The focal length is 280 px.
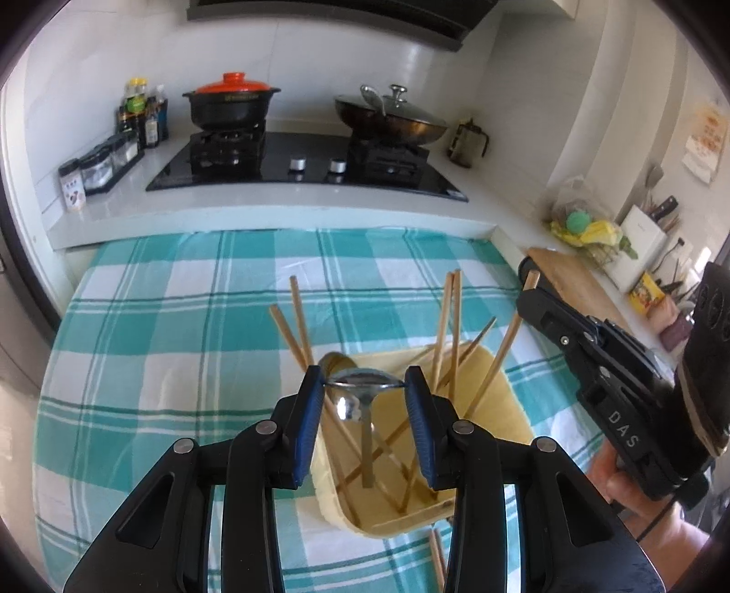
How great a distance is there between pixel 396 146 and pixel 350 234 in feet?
1.09

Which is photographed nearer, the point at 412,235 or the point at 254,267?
the point at 254,267

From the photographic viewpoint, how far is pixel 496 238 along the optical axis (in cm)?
60.7

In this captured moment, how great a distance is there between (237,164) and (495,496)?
26.72 inches

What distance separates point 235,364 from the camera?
29.7cm

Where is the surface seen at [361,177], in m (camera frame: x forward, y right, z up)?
(0.593, -0.004, 0.282)

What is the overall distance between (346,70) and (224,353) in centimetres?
93.7

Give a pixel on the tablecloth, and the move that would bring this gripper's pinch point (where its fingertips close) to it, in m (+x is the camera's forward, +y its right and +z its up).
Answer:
(182,319), offset (0.187, -0.238, 0.012)

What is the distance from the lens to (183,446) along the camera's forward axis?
63mm

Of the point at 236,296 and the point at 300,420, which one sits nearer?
the point at 300,420

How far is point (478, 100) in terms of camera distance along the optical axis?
2.713 ft

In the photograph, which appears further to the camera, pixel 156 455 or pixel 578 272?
pixel 578 272

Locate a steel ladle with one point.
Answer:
(360,381)

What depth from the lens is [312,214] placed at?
480 mm

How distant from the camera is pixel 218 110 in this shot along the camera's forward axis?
46.1 cm

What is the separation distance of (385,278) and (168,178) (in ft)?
1.65

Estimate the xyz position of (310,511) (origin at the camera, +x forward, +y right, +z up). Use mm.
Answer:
(209, -49, -197)

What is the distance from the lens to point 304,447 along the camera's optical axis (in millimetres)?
76

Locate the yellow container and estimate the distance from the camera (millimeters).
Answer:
(507, 402), 204 millimeters

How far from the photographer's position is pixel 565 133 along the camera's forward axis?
0.53m
